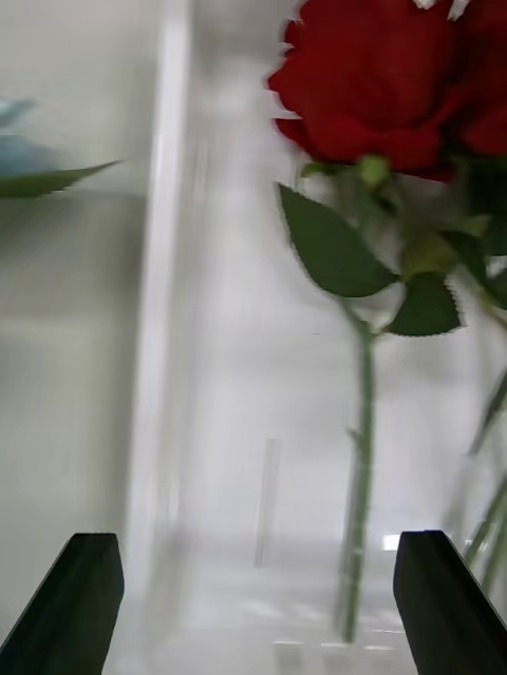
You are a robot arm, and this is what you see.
delta depth point x=432, y=487 vs the roses near x=370, y=85? (in centimetres) 6.9 cm.
Compute the depth of point x=149, y=162 in camera coordinates. (in centimetres) Roughly 22.1 cm.
How much distance lies between point x=419, y=444 and the roses near x=370, y=85, point to point? (in centimetres) Estimated: 17.4 cm.
Quick check: how far is point x=60, y=147 from point x=183, y=580? (in centimetres) I get 24.4 cm.
How far is it from point x=87, y=495 over to point x=187, y=117? (in centimetres) About 20.8 cm apart.
Tell me how far it is between point x=149, y=162 and point x=432, y=487. (in centimetres) 23.3 cm or so.
Tell me how far into the scene point x=87, y=495 sits, measured from the camera. (in centimetres) Its depth is about 23.0 cm.
